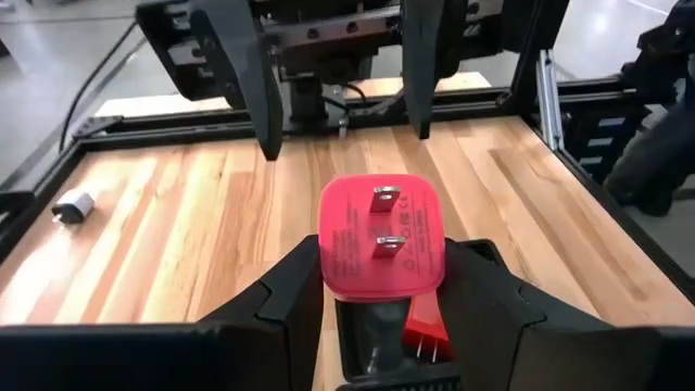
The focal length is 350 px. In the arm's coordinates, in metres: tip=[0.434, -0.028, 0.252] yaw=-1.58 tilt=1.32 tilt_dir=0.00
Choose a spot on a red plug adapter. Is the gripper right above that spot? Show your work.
Red plug adapter: at (380, 213)
Where the gripper would land: (382, 259)
Gap right in the image ≈ 0.000 m
Gap up in the image ≈ 0.003 m
Image right, in the arm's axes = (cos(yaw), sin(yaw)) = (cos(-1.58), sin(-1.58)) = (-0.009, -1.000)
Image up, in the arm's axes = (-sin(yaw), cos(yaw)) = (1.000, -0.009)
Move = gap right · image right + gap up · image up = 0.000 · (-0.009, -1.000) + 0.003 · (1.000, -0.009) = (0.003, 0.000) m
New position = tip + move = (0.434, -0.028) + (0.003, 0.000) = (0.437, -0.028) m
Distance to move = √(0.003² + 0.000²) = 0.003 m
Lined up (within 0.02 m)? 0.003 < 0.02, so yes
